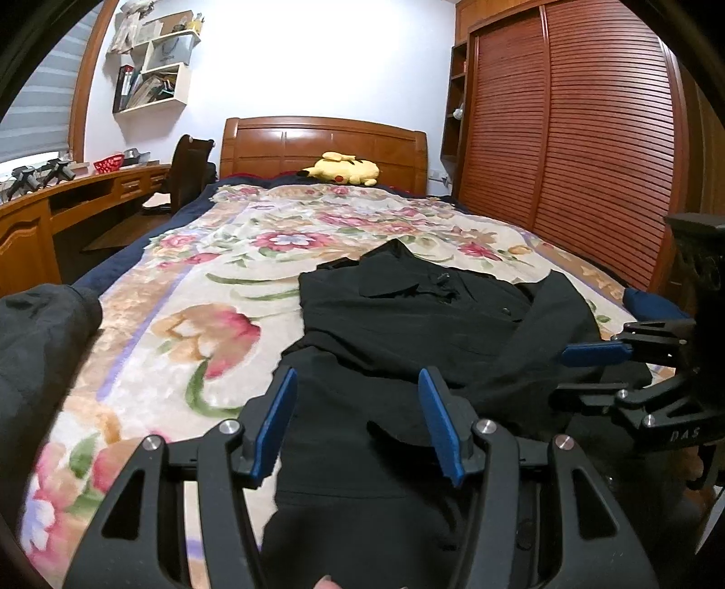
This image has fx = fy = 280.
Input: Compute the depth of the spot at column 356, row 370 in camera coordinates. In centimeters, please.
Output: 27.2 cm.
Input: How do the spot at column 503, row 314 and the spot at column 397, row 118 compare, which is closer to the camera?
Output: The spot at column 503, row 314.
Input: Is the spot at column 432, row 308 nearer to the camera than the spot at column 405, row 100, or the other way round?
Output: The spot at column 432, row 308.
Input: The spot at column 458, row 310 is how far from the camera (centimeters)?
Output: 38.1 cm.
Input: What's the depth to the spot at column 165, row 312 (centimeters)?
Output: 33.5 cm.
